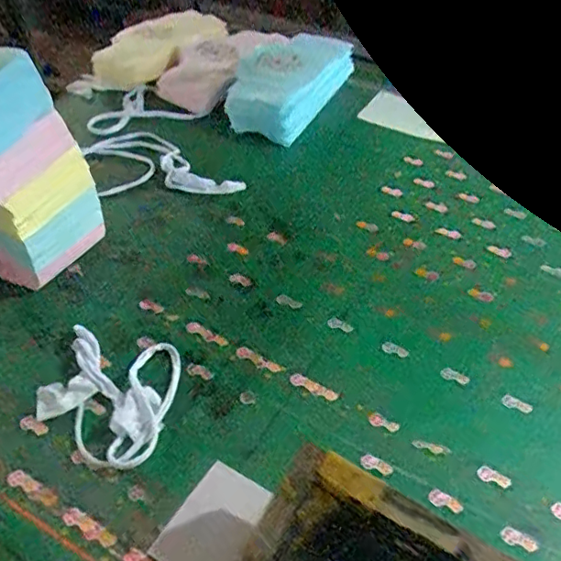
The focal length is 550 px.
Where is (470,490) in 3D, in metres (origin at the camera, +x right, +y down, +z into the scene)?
(0.200, 0.221, 0.580)

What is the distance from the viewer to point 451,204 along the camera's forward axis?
3.035ft

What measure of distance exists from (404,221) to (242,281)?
11.47 inches

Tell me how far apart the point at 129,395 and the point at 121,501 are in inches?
4.56

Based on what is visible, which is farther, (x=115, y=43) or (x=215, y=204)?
(x=115, y=43)

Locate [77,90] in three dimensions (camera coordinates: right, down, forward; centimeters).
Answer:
(-42.1, -39.5, 114.6)

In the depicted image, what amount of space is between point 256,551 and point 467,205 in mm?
680

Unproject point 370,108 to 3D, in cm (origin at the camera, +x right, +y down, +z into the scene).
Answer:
(18.8, -35.8, 115.0)

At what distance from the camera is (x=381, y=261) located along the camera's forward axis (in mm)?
816

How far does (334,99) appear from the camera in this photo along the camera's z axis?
114.4 centimetres

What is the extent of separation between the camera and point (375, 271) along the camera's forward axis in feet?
2.63

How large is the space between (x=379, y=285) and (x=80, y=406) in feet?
1.38

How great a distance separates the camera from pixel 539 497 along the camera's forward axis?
22.65 inches

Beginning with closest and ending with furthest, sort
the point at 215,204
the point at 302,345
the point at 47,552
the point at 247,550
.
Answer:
1. the point at 247,550
2. the point at 47,552
3. the point at 302,345
4. the point at 215,204

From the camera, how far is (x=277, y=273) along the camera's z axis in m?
0.80

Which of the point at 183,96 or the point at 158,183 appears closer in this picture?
the point at 158,183

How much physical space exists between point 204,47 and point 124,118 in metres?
0.31

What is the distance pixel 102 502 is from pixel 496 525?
0.40m

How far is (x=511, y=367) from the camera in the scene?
2.280 ft

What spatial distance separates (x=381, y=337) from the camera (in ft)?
2.36

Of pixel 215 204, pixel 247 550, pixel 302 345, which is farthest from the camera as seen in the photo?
pixel 215 204

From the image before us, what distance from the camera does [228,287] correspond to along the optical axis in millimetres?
780

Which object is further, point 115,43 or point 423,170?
point 115,43
